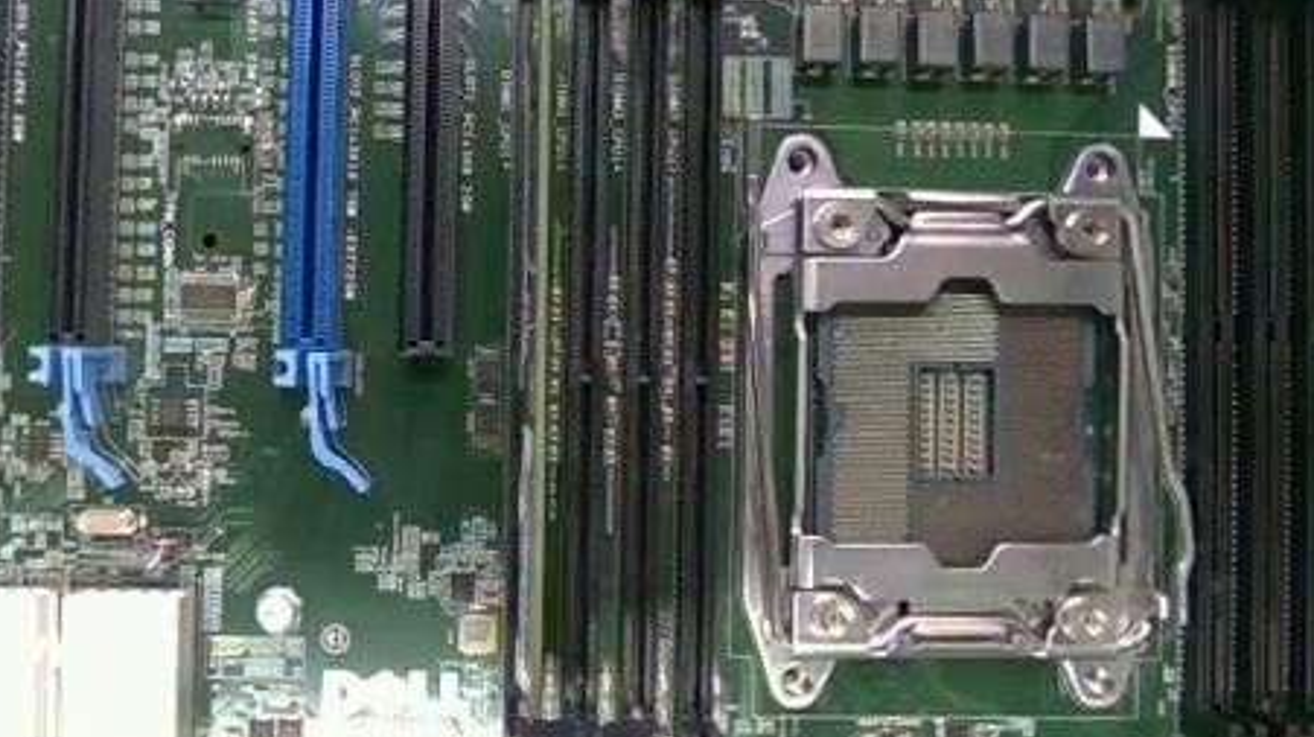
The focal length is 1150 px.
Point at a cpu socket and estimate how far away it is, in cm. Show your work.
Position in the image: (962, 479)
Edge pixels: (965, 193), (965, 656)
Apparent size = 656 - 193 = 463 px
Physical size ~ 8.3 cm
Depth = focal length * physical size / apparent size = 1150 * 8.3 / 463 = 20.6 cm
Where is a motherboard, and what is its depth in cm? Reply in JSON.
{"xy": [458, 184], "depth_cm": 20.8}
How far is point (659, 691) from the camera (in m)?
0.205
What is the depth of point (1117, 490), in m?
0.207
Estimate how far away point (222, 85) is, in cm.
20.8
